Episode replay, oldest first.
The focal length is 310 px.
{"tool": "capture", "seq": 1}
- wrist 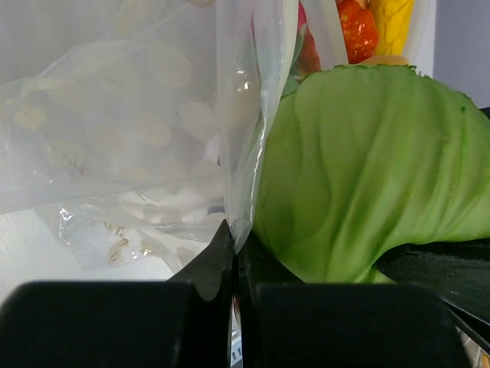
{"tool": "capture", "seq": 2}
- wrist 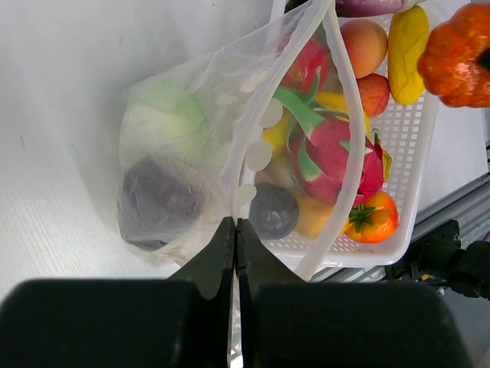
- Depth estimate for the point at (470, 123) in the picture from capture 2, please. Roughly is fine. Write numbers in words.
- sixty-two centimetres
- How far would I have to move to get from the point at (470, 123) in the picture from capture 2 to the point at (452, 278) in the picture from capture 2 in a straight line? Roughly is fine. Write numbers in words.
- thirty-one centimetres
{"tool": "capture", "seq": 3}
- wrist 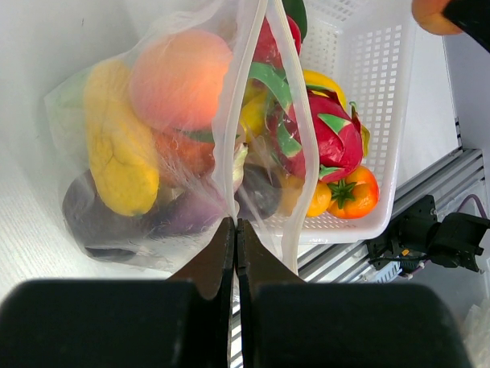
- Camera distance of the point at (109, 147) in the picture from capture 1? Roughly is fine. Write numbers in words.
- twenty-nine centimetres
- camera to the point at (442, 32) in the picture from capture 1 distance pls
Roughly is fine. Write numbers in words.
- sixty-two centimetres
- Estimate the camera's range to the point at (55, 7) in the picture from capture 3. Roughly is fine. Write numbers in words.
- thirty-two centimetres
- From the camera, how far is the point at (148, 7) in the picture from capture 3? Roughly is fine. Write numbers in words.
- thirty-six centimetres
